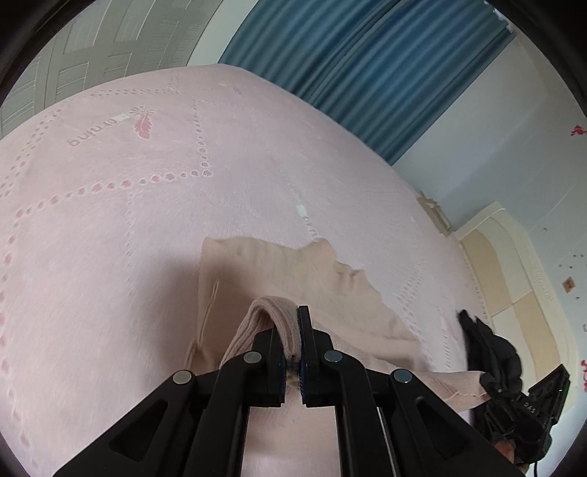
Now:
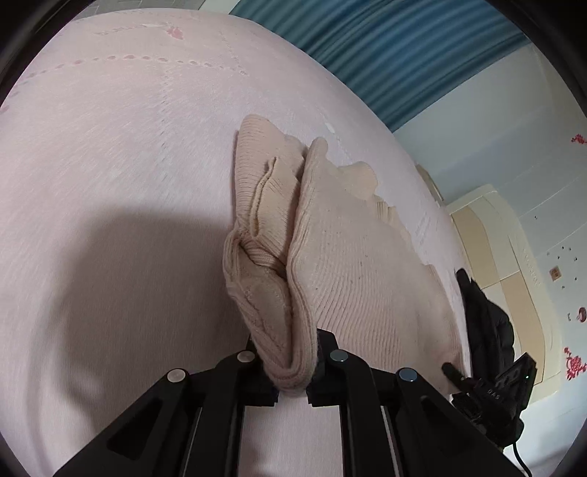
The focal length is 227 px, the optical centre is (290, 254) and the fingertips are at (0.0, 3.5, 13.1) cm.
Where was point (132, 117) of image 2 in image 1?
[106, 279]
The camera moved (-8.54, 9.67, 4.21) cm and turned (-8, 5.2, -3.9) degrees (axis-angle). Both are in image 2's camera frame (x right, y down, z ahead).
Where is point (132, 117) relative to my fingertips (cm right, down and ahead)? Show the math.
In image 1: (106, 279)
Lens distortion: too large to triangulate
Estimated depth ≈ 12.2 cm
Right of the camera ≈ -12.6 cm
Down from the camera ≈ -10.9 cm
From the fingertips = (right, down, depth) - fingertips = (-12.6, -10.9, 12.2) - (0.0, 3.5, 13.1) = (-12.6, -14.4, -0.9) cm
Is that point where the fingertips would close? no
